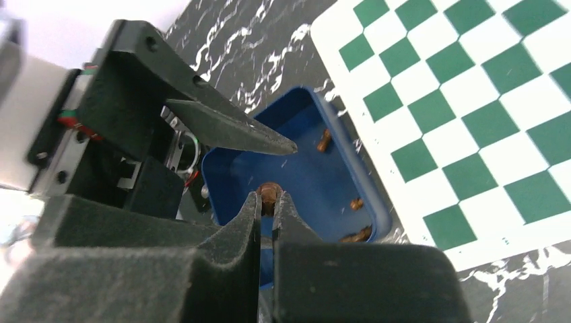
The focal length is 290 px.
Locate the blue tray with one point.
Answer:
[296,162]

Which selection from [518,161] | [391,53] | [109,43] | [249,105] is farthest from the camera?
[249,105]

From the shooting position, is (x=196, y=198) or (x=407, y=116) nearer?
(x=407, y=116)

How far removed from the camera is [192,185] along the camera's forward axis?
47.7 centimetres

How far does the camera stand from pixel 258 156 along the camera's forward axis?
412mm

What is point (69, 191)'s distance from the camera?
132mm

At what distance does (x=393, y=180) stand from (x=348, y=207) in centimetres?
5.9

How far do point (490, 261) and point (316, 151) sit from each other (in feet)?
0.681

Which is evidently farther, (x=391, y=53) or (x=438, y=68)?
(x=391, y=53)

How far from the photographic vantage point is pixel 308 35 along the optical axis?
0.390m

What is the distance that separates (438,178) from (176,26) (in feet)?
1.728

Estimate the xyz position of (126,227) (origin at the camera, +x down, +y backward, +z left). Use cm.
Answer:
(2.9, -13.3, 7.3)

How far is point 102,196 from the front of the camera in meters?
0.153

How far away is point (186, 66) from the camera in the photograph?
16.8cm

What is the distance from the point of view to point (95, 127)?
137 millimetres

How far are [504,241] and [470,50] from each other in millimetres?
183

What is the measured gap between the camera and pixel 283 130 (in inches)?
15.49

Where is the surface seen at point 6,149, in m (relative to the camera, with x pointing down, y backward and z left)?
(-0.008, -0.140, 0.136)
